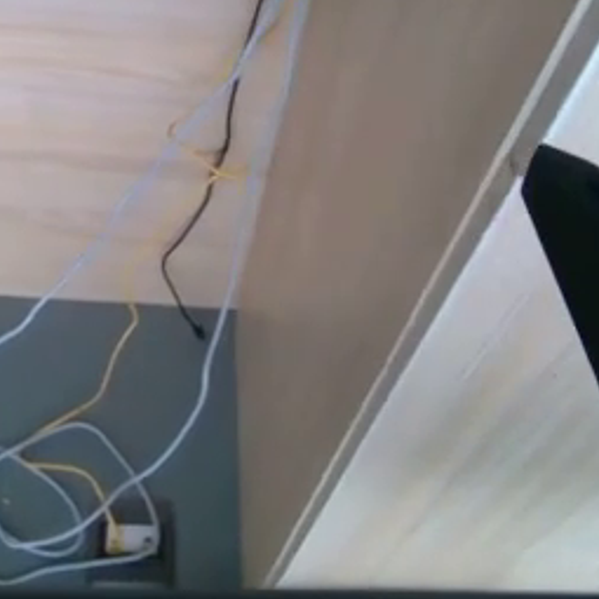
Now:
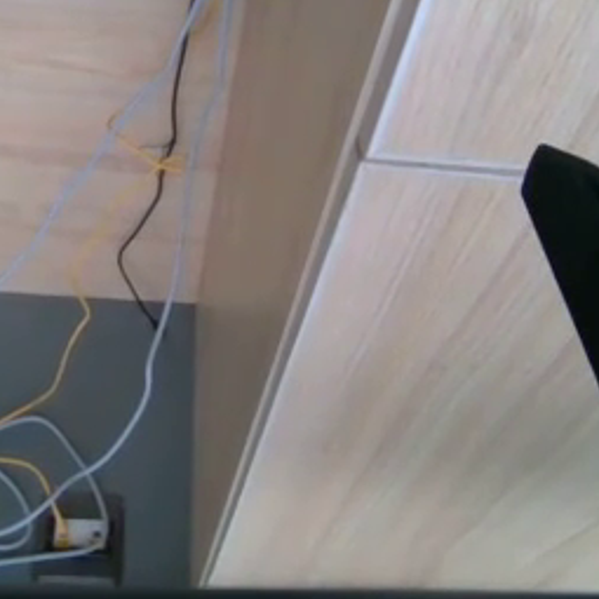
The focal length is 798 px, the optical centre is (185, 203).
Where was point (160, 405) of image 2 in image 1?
[205, 410]
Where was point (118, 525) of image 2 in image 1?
[169, 530]
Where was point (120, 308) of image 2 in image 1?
[164, 315]
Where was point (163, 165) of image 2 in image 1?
[220, 172]
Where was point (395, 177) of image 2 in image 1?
hidden
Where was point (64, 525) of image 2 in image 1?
[117, 531]
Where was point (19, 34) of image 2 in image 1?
[80, 43]
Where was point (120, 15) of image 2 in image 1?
[181, 25]
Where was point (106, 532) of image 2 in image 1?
[158, 537]
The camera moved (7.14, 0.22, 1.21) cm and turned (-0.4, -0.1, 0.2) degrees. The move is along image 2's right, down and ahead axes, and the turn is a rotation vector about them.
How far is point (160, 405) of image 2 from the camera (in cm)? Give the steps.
Same point in image 1: (205, 410)
Lens distortion: small
With the camera's turn undone = (205, 410) rotated by (0.4, 0.1, -0.2) degrees = (207, 404)
Parallax in x = 207 - 160 = 47 px
Pixels from centre = 207 - 185 = 22 px
Depth = (focal length * move right - pixels from centre * move ahead) / parallax = (798 * 7.14 - 22 * 1.21) / 47 = (5697.72 - 26.62) / 47 = 5671.1 / 47 = 120.7 cm
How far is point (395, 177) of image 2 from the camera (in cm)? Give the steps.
Same point in image 1: hidden, so can't triangulate
Estimated depth ~ 33.8 cm
